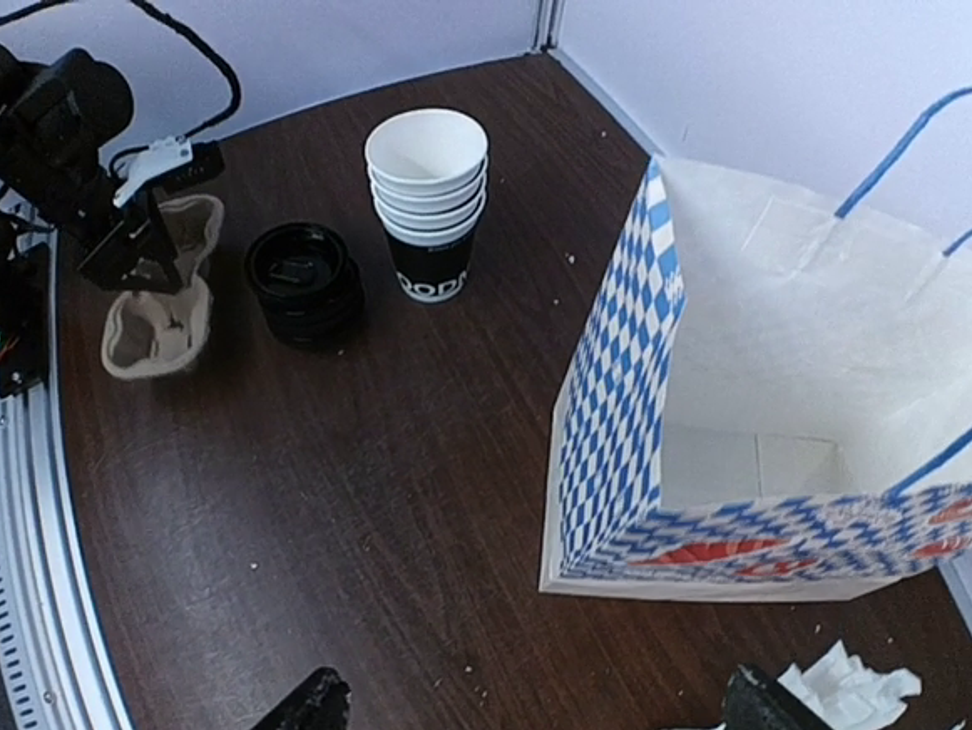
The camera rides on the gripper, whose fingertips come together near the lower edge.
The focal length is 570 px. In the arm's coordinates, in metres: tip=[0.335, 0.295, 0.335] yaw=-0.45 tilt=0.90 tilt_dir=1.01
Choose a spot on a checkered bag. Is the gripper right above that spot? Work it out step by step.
Checkered bag: pixel (805, 411)
Spot straight below the gripper: (481, 678)
Error right in the picture ≈ 0.253 m
Error up in the picture ≈ 0.188 m
Picture right, in the arm's axes = (cos(yaw), sin(yaw)) = (cos(-0.45), sin(-0.45)) = (0.900, -0.435)
Picture up, in the arm's axes = (-sin(yaw), cos(yaw)) = (0.435, 0.900)
Move = error right × picture right + error up × picture up = 0.253 × (0.900, -0.435) + 0.188 × (0.435, 0.900) = (0.309, 0.059) m
New position = tip + move = (0.335, 0.295) + (0.309, 0.059) = (0.644, 0.354) m
Length of the move = √(0.309² + 0.059²) = 0.315 m
Lined up (within 0.02 m)? 0.315 ≥ 0.02, so no
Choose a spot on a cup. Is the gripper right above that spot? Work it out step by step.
Cup: pixel (425, 151)
Spot straight below the gripper: (481, 678)
Error right in the picture ≈ -0.056 m
Error up in the picture ≈ 0.359 m
Picture right, in the arm's axes = (cos(yaw), sin(yaw)) = (cos(-0.45), sin(-0.45)) = (0.900, -0.435)
Picture up, in the arm's axes = (-sin(yaw), cos(yaw)) = (0.435, 0.900)
Move = error right × picture right + error up × picture up = -0.056 × (0.900, -0.435) + 0.359 × (0.435, 0.900) = (0.106, 0.347) m
New position = tip + move = (0.335, 0.295) + (0.106, 0.347) = (0.441, 0.642) m
Length of the move = √(0.106² + 0.347²) = 0.363 m
Lined up (within 0.02 m)? 0.363 ≥ 0.02, so no
